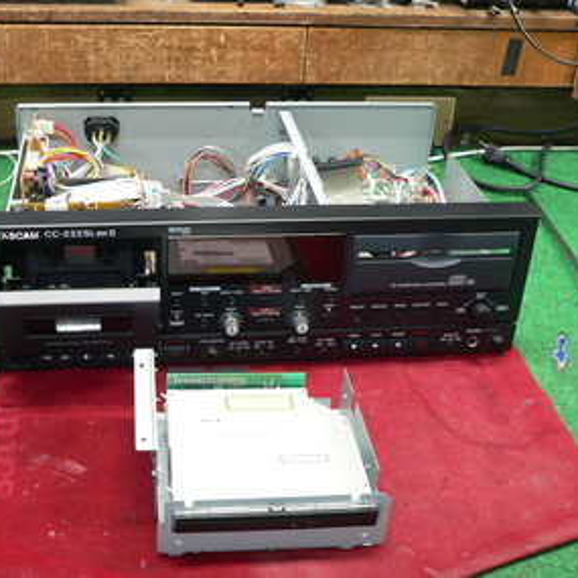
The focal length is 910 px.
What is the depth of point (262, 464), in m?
0.614
